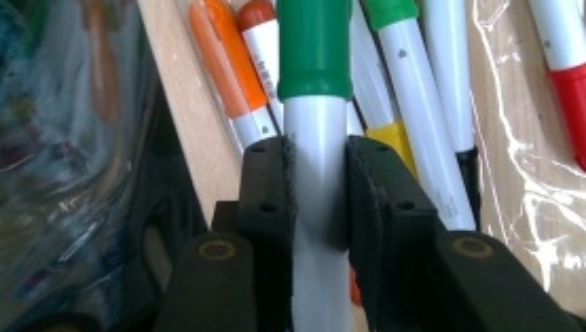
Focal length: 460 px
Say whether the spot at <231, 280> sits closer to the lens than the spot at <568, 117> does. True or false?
true
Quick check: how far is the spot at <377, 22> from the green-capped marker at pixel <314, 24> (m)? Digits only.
0.065
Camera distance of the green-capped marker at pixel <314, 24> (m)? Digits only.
0.107
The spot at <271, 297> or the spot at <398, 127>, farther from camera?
spot at <398, 127>
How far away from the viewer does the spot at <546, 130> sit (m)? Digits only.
0.189
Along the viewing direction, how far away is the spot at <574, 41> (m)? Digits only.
0.165
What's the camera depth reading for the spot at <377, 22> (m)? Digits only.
0.163
